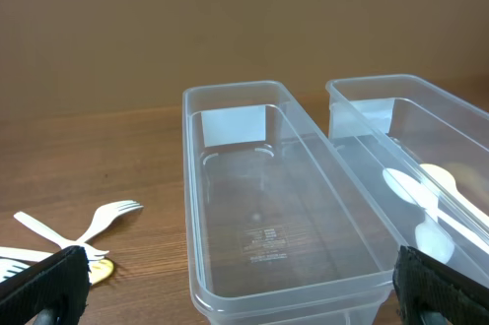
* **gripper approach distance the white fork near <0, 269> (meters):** 0.140
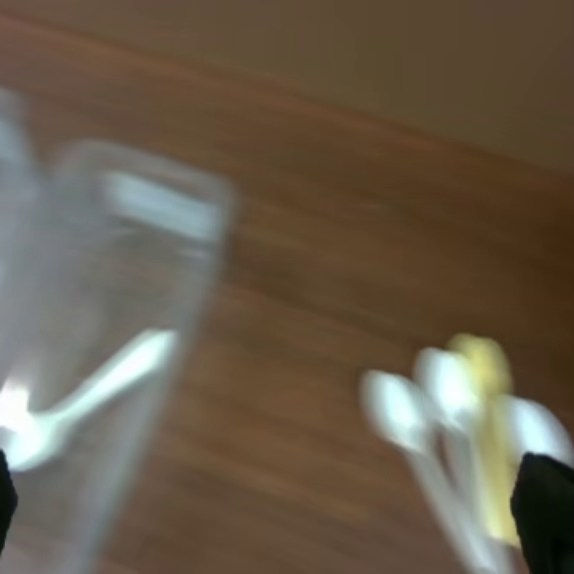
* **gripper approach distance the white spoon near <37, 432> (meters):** 0.240
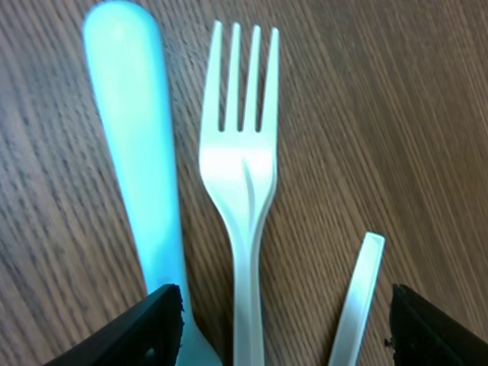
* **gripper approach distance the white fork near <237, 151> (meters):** 0.034
